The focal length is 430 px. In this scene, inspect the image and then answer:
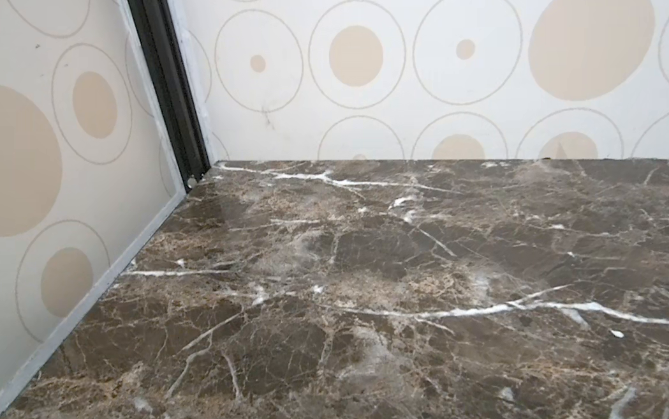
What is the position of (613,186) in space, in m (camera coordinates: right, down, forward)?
(0.243, -0.018, 0.385)

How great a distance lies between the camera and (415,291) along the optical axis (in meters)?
0.30

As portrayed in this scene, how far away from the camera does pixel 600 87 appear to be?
0.44m

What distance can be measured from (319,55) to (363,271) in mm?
249

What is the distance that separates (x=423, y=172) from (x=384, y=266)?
147 millimetres

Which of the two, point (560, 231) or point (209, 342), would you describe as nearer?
point (209, 342)

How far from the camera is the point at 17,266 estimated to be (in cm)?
31.5

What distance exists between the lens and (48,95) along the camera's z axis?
0.35m

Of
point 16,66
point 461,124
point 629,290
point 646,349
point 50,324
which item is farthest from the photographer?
point 461,124

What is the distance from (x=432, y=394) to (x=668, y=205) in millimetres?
264

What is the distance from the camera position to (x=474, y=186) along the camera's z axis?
0.41 m

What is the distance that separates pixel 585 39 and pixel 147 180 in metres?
0.47

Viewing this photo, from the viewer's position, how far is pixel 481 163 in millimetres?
441

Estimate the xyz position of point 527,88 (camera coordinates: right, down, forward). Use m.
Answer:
(0.195, -0.114, 0.448)

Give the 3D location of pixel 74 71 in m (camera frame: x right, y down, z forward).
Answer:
(-0.233, -0.115, 0.377)

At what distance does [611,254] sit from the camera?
0.31m

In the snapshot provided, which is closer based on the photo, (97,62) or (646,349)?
(646,349)

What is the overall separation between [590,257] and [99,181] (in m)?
0.42

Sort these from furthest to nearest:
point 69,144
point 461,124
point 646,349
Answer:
point 461,124
point 69,144
point 646,349

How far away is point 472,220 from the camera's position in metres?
0.36

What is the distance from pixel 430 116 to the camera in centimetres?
47.8

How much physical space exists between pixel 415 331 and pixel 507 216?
147 mm
